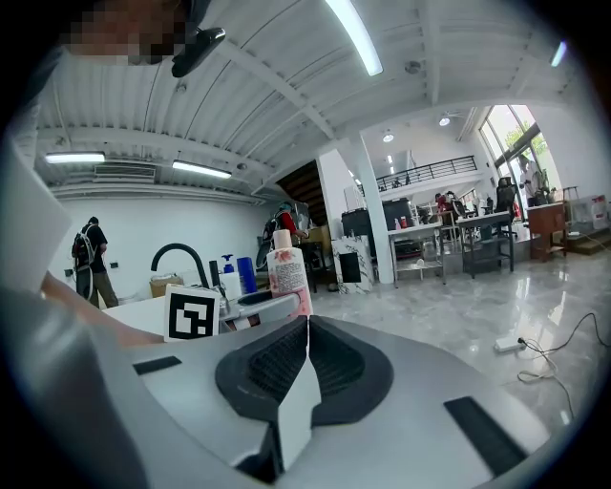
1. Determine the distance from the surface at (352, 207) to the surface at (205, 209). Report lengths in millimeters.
4011 millimeters
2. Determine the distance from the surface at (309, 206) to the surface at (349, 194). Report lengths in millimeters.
1302 millimeters
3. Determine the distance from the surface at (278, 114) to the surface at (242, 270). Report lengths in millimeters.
2613 millimeters
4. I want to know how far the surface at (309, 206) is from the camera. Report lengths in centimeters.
442.9 centimeters
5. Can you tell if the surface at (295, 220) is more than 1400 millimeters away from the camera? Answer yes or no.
yes
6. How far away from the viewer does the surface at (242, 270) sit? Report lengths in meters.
0.325 meters
